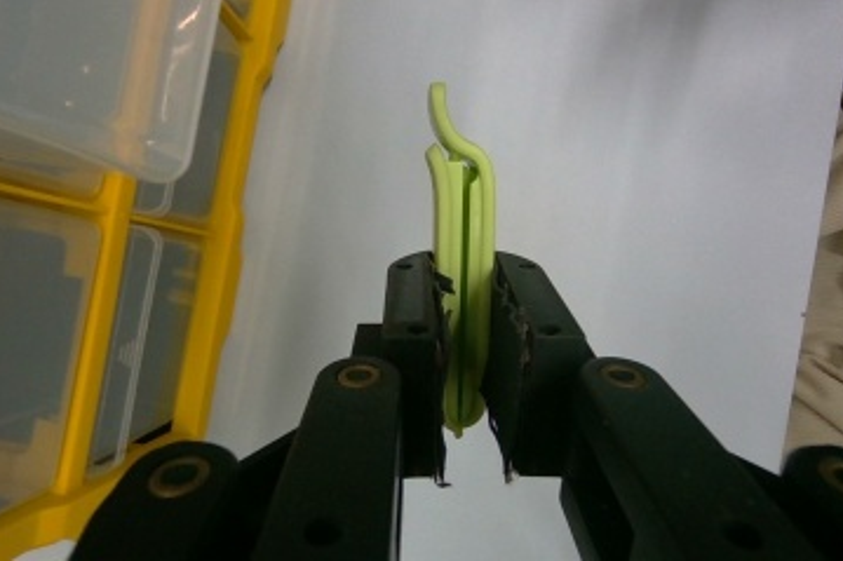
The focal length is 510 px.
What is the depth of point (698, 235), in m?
0.305
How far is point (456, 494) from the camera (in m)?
0.315
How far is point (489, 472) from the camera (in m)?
0.313
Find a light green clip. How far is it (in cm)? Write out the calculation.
Pixel: (463, 179)
Endpoints: (436, 260), (494, 255)
Apparent size = sqrt((494 - 436)**2 + (260 - 255)**2) = 58 px
Actual size ~ 1.2 cm
Depth = focal length * actual size / apparent size = 510 * 1.2 / 58 = 10.6 cm
